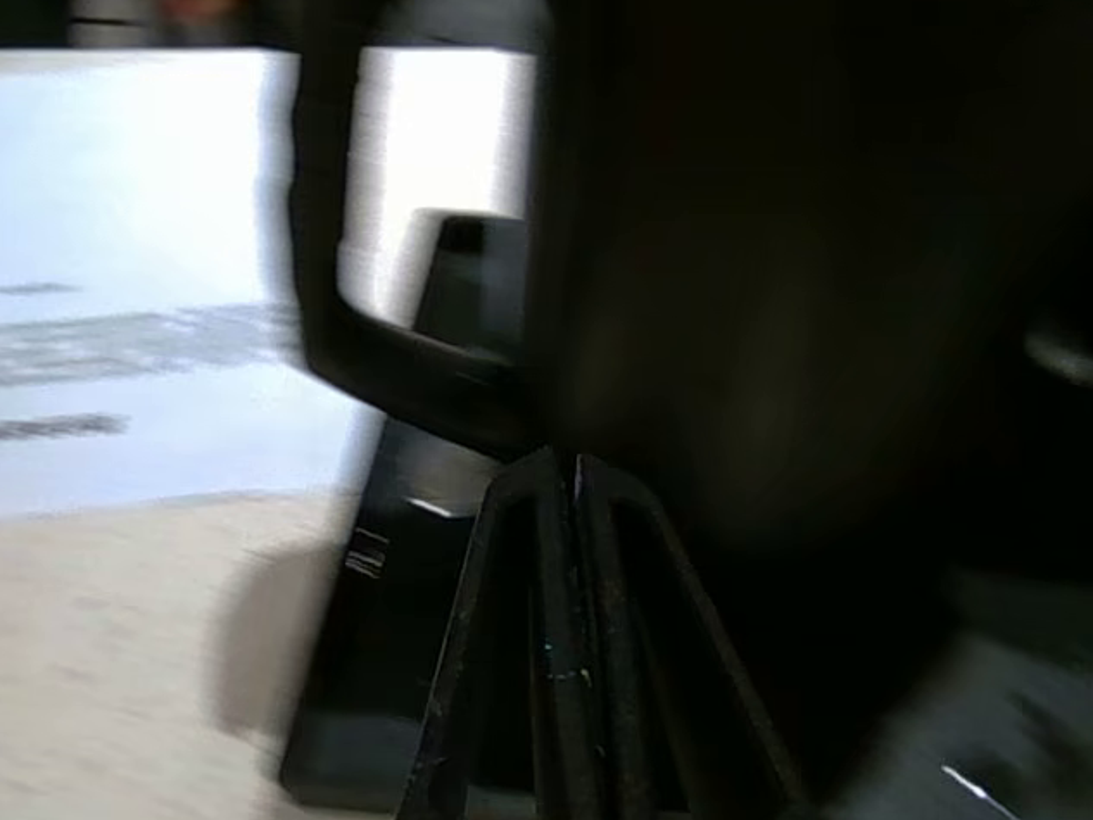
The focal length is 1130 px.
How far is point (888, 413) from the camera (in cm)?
24.8
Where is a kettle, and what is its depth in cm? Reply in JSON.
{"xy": [834, 102], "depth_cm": 19.1}
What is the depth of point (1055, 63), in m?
0.187
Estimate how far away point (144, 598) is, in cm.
32.6
